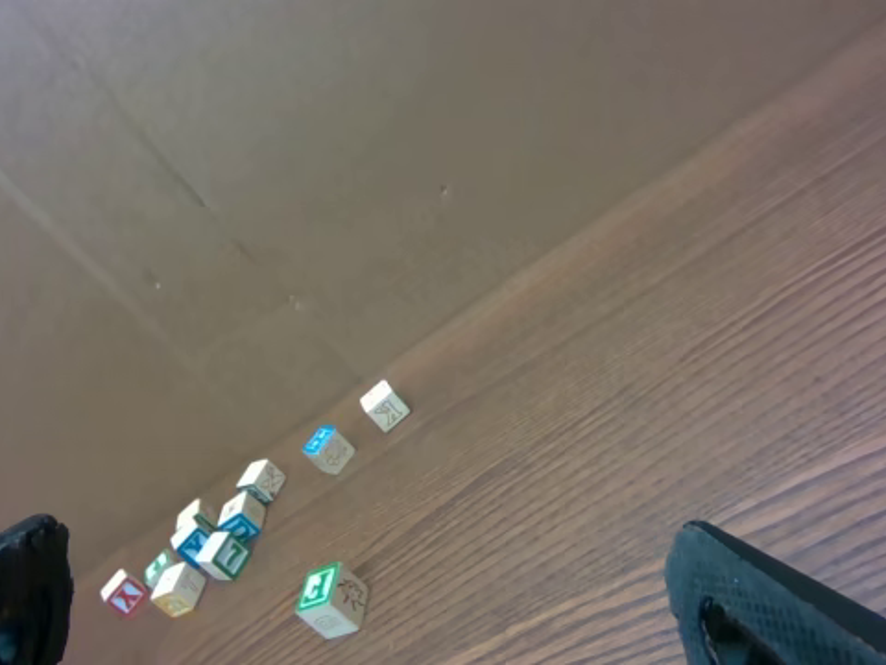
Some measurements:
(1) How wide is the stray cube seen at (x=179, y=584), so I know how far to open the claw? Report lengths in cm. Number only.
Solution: 4
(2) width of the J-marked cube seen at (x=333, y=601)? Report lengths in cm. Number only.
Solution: 4
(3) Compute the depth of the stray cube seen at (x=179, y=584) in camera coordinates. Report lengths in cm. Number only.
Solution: 52
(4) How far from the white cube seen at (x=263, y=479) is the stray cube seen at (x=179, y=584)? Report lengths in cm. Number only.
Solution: 12
